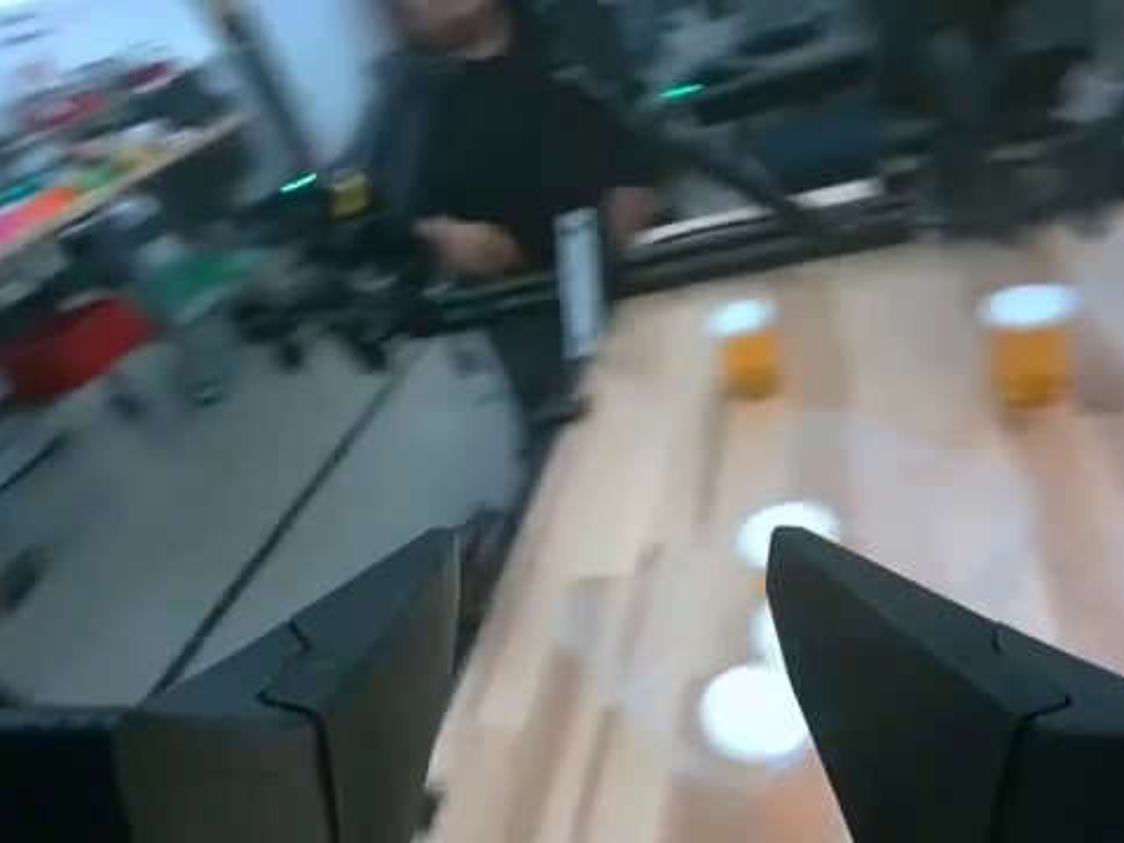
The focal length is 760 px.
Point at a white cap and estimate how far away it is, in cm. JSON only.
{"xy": [757, 734], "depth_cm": 37.3}
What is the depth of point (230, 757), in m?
0.046
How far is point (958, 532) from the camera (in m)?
0.425
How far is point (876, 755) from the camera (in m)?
0.078
